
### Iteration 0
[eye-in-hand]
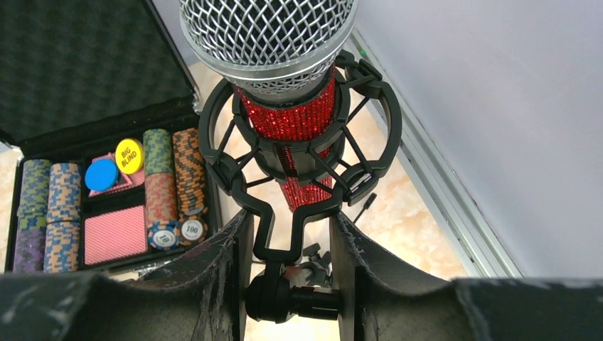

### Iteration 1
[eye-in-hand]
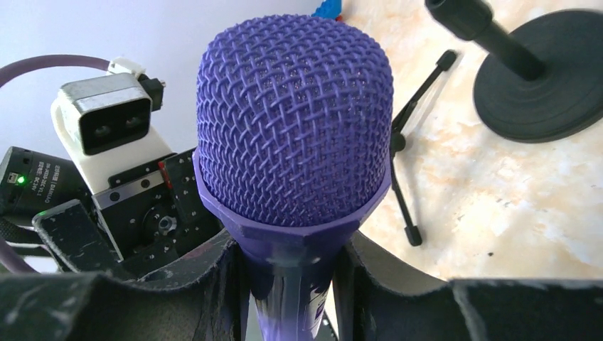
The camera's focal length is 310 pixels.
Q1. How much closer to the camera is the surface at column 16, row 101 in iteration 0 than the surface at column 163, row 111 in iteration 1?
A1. 27.8 cm

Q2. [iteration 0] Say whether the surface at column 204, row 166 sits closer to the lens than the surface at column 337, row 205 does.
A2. no

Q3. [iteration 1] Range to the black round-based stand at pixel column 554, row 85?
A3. approx. 24.0 cm

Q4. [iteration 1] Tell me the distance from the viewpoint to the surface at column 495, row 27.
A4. approx. 20.5 cm

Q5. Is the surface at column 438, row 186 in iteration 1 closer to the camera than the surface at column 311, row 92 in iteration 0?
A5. no

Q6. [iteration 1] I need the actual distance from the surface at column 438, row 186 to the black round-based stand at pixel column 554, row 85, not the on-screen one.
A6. approx. 13.1 cm

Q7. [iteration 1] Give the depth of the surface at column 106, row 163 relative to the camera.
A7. approx. 19.6 cm

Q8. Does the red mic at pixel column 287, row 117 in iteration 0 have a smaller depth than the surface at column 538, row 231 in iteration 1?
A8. yes

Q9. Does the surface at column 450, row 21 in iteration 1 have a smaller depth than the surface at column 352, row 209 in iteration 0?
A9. yes

